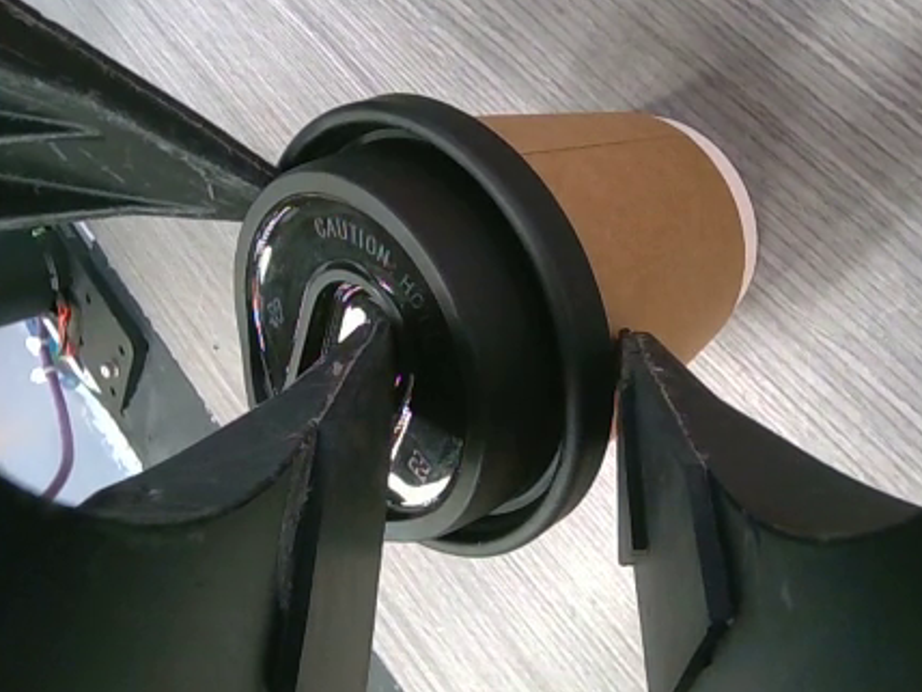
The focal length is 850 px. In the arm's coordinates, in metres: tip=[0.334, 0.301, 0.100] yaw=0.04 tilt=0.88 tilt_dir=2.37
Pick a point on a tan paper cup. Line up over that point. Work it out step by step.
Tan paper cup: pixel (655, 203)
Where the gripper would land: (511, 348)
Error right in the image ≈ 0.006 m
Error up in the image ≈ 0.021 m
Image right, in the arm's axes = (cos(yaw), sin(yaw)) = (cos(0.04), sin(0.04)) = (0.999, 0.040)
Image up, in the arm's axes = (-sin(yaw), cos(yaw)) = (-0.040, 0.999)
Move = error right · image right + error up · image up = 0.006 · (0.999, 0.040) + 0.021 · (-0.040, 0.999) = (0.005, 0.021) m
Goal = tip + move = (0.334, 0.301) + (0.005, 0.021) = (0.339, 0.322) m
Distance to move = √(0.005² + 0.021²) = 0.022 m
Already lined up (within 0.02 m)? 0.022 ≥ 0.02, so no
